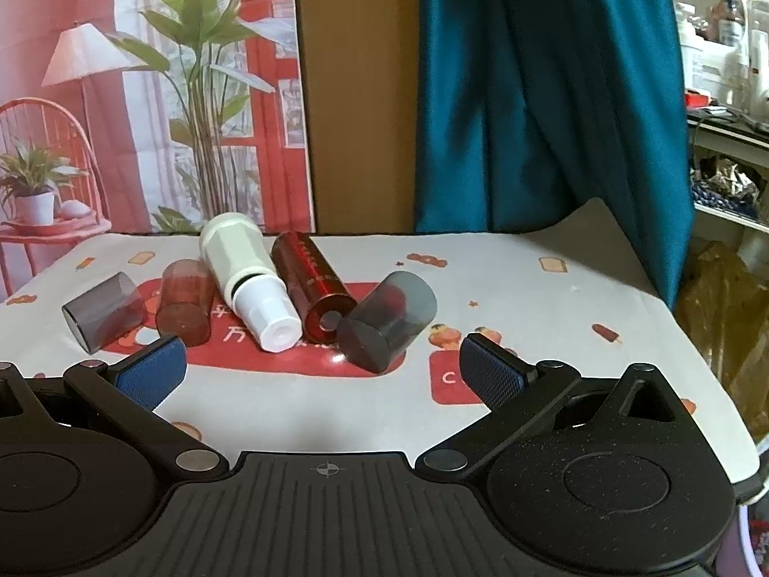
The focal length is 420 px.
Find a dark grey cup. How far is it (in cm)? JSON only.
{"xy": [388, 320], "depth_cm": 38.9}
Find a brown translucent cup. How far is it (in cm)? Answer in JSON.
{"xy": [184, 309], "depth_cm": 43.4}
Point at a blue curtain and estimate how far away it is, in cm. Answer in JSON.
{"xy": [528, 40], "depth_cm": 45.9}
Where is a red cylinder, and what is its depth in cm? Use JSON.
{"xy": [316, 291], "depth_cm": 44.6}
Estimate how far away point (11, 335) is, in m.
0.458
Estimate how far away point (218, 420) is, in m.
0.353
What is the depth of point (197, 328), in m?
0.446
